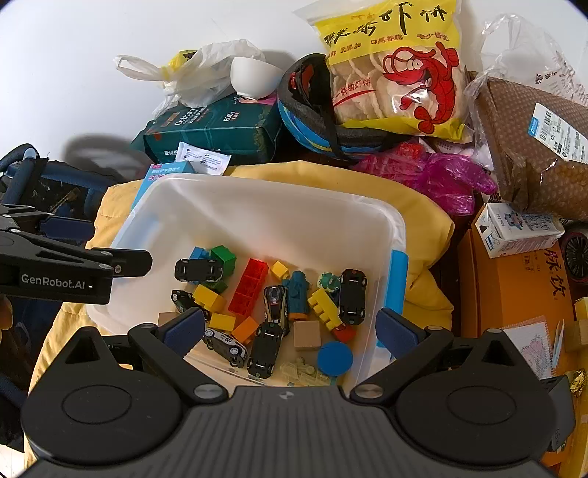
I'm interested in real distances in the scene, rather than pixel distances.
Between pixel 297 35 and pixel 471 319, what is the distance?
54.8 cm

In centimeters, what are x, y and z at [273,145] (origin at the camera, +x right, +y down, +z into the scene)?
(-3.0, -17.1, 44.2)

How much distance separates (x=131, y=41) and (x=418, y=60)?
0.640 m

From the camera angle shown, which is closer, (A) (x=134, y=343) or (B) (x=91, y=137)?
(A) (x=134, y=343)

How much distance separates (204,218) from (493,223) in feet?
1.094

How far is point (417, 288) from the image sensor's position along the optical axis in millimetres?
277

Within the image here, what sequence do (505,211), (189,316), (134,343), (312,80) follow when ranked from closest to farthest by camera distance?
(134,343) < (189,316) < (505,211) < (312,80)

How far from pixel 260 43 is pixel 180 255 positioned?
1.435ft

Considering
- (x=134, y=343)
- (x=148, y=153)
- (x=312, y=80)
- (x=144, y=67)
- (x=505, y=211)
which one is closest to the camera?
(x=134, y=343)

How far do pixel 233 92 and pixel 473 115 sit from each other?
0.437 m

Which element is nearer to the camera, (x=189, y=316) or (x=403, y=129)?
(x=189, y=316)

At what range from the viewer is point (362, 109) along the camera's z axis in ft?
1.185

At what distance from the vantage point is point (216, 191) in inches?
11.16

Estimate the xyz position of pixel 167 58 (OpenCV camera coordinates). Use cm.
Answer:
(-29.4, -44.7, 48.8)

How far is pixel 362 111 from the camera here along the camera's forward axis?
1.190 feet

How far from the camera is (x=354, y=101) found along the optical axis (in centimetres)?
36.5

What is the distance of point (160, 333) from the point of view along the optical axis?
8.6 cm

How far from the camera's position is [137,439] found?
1.42 inches

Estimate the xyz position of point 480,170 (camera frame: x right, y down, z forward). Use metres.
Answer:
(0.275, -0.111, 0.318)

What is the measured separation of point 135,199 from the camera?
388 millimetres

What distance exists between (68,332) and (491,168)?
69.5 cm

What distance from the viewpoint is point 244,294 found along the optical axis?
1.084ft

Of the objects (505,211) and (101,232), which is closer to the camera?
(505,211)
